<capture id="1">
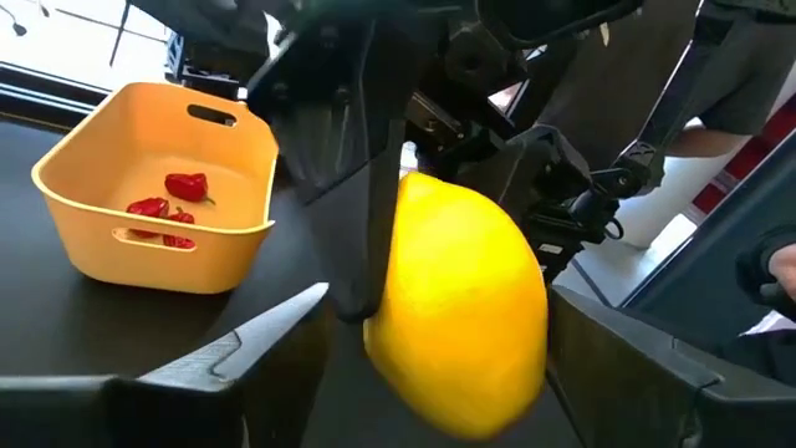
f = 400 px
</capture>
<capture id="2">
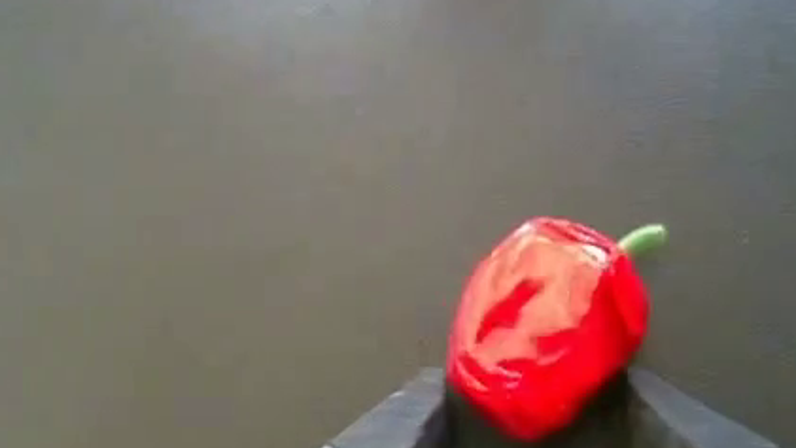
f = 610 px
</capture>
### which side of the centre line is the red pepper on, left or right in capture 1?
Left.

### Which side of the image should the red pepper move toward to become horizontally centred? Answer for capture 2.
Left.

